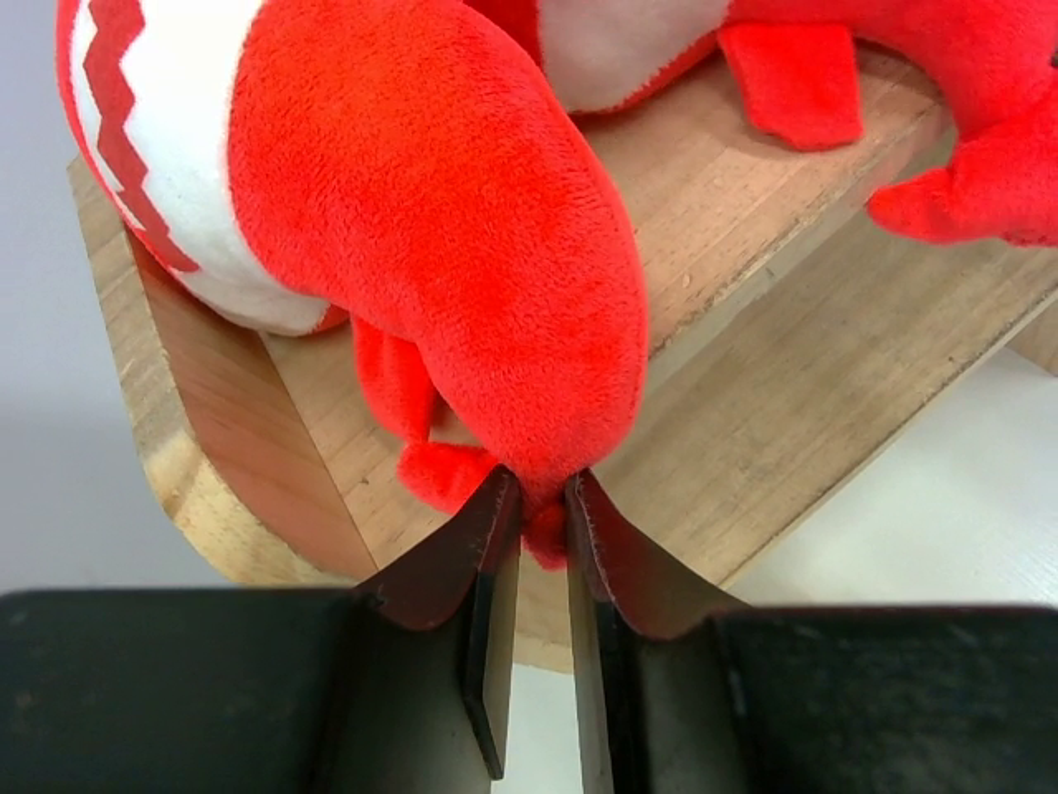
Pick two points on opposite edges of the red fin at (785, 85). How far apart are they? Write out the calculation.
Physical span ≈ 2.7 cm
Endpoints: (742, 89), (857, 79)
Span in the image = √((857 - 742)² + (89 - 79)²) = 115 px
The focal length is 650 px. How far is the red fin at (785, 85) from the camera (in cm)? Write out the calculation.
Depth = focal length × physical span / span in the image = 650 × 2.7 / 115 = 15.3 cm
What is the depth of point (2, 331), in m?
0.409
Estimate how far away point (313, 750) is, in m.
0.033
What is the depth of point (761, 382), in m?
0.373
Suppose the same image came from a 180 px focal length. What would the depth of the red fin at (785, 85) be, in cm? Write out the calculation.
Depth = focal length × physical span / span in the image = 180 × 2.7 / 115 = 4.2 cm
